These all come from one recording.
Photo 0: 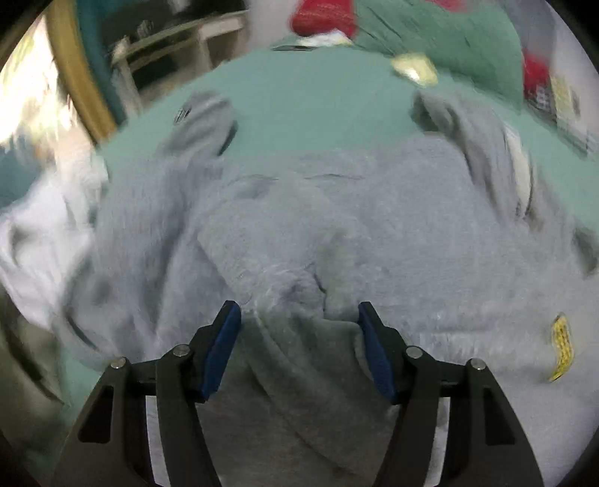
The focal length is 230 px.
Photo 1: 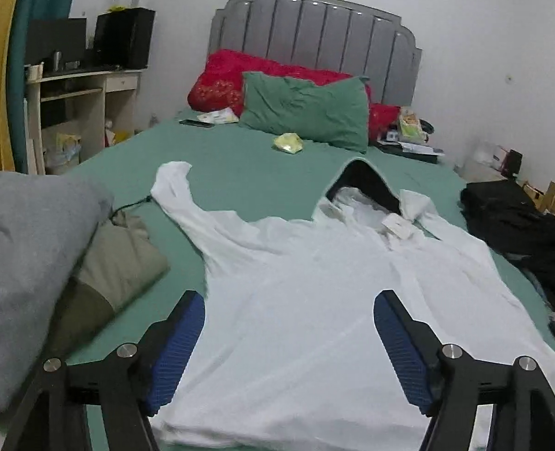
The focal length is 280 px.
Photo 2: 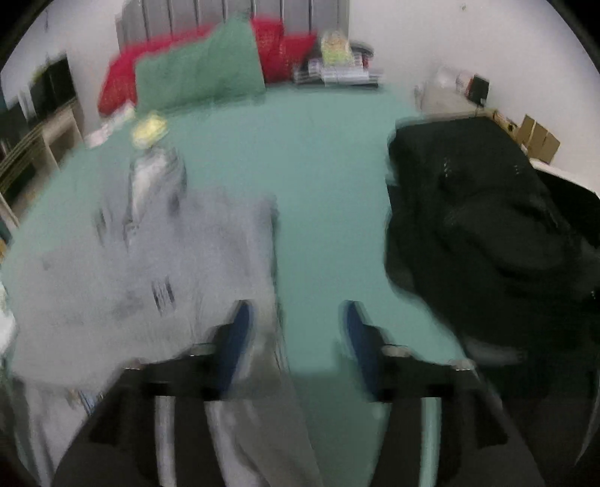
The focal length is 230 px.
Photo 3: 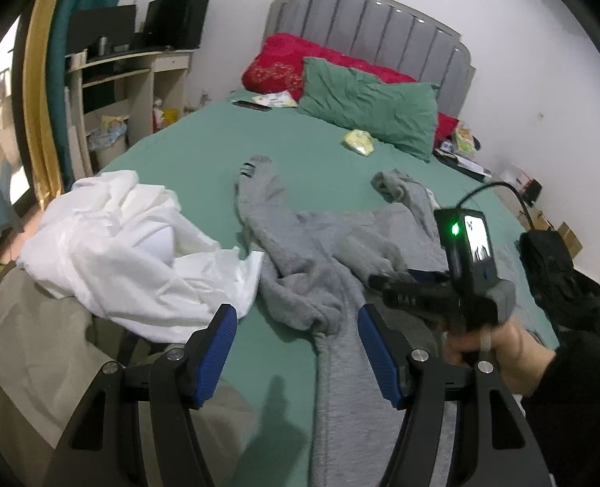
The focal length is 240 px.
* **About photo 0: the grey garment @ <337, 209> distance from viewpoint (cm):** 13.3
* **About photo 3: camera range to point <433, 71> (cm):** 108.9
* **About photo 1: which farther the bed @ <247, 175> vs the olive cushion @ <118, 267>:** bed
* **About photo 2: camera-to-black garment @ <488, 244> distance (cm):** 17.1
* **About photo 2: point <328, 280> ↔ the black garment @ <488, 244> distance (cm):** 17.3
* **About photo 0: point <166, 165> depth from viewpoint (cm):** 15.6
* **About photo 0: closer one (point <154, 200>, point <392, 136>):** point <154, 200>
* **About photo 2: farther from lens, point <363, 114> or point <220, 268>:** point <363, 114>
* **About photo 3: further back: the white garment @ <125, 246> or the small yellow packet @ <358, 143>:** small yellow packet
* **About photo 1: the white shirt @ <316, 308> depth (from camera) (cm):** 36.3
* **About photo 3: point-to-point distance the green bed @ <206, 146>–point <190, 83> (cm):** 134.9
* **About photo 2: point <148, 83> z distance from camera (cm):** 60.5
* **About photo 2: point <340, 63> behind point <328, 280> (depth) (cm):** 46.3
